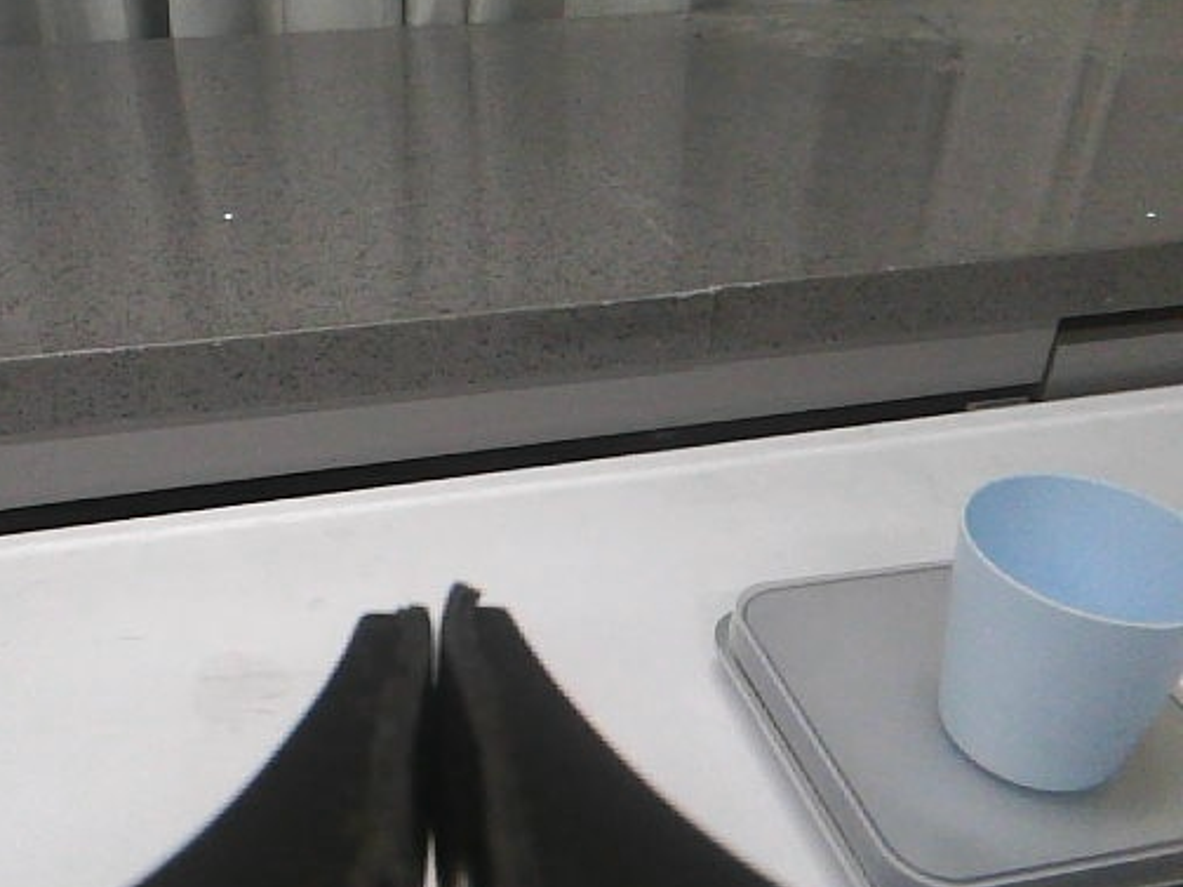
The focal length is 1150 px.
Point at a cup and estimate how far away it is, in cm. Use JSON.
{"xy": [1054, 695], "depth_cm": 35.0}
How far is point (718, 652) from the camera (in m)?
0.49
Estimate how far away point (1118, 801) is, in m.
0.37
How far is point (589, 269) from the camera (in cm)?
60.0
